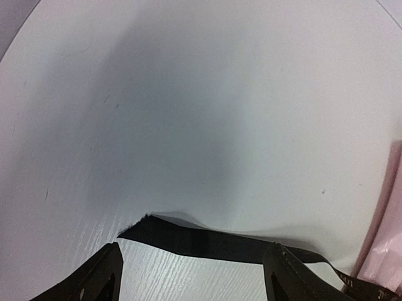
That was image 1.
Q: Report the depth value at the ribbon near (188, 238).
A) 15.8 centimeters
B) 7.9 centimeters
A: A
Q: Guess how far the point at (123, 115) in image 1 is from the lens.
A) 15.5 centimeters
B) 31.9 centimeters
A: A
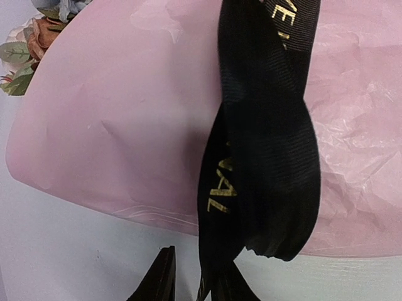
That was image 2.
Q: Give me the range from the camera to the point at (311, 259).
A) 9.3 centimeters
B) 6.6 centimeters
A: A
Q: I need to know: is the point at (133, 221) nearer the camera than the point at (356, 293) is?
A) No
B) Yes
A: A
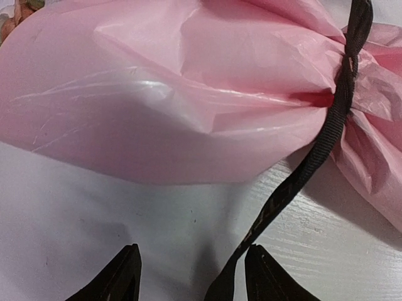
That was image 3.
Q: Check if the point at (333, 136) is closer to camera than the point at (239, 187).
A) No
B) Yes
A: B
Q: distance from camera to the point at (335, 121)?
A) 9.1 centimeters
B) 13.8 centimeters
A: A
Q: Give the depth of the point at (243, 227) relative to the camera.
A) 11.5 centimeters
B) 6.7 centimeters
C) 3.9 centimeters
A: A
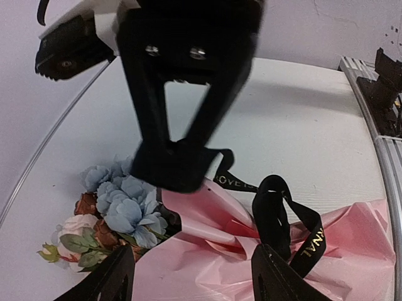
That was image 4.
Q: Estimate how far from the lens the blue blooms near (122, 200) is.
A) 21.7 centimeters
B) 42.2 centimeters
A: A
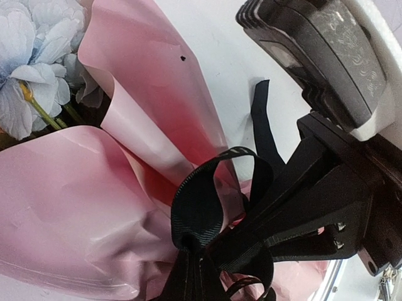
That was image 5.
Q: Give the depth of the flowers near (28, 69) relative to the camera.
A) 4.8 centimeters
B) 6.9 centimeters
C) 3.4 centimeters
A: B
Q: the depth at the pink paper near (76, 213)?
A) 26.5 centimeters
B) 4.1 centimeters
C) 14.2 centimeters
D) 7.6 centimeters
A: D
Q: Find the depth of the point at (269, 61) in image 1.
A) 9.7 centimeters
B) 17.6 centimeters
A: B
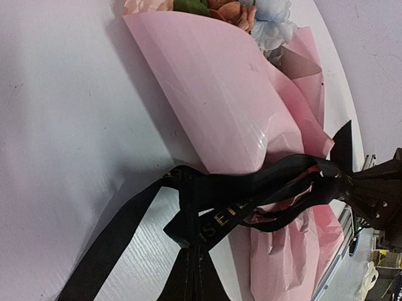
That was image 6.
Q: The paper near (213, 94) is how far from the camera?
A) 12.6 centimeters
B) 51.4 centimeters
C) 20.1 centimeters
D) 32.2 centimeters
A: A
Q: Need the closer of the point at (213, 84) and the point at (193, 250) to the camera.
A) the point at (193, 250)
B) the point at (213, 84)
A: A
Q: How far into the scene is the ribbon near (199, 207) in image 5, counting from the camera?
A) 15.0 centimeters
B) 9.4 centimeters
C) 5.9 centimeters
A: B
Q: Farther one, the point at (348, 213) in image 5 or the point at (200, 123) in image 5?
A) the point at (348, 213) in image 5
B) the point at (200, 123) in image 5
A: B
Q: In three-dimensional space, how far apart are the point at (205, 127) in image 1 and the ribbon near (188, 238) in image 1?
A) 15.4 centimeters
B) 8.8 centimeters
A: B
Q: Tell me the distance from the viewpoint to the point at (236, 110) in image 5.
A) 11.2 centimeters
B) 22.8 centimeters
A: B
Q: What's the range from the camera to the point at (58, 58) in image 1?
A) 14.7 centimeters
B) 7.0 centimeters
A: A
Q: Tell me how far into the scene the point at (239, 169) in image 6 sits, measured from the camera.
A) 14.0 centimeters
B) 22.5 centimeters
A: A
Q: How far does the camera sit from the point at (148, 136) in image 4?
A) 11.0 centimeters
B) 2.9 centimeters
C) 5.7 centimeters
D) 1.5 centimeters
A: A
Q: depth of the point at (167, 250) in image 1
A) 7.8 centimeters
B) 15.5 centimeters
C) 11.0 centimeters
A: B
